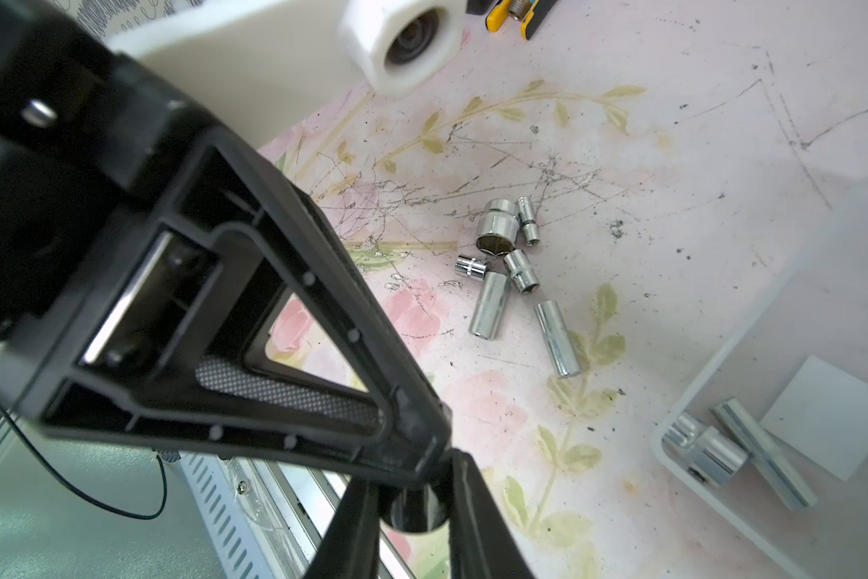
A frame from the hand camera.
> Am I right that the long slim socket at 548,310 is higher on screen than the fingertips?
yes
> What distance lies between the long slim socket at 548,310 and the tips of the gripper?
17.4 centimeters
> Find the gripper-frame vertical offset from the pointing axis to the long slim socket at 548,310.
4.0 centimeters down
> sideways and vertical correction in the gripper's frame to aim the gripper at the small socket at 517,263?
7.7 centimeters right, 2.1 centimeters down
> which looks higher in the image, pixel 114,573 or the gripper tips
the gripper tips
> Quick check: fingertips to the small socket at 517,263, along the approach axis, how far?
17.3 centimeters
